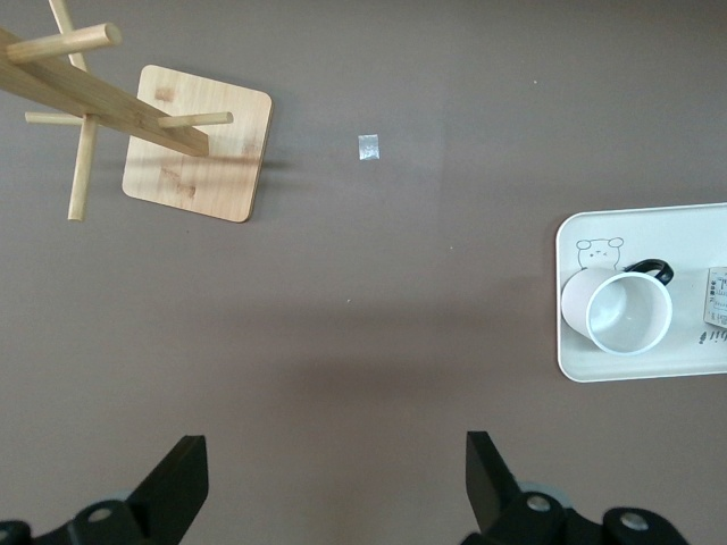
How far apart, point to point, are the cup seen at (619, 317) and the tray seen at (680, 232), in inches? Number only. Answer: 5.1
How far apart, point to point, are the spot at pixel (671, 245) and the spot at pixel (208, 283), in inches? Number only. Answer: 23.3
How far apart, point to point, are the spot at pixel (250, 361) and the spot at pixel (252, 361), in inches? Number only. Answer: 0.1
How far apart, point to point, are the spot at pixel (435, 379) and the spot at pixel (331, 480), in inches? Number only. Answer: 7.9
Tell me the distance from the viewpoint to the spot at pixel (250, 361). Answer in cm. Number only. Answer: 57.5
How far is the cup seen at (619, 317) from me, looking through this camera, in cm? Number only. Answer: 56.7
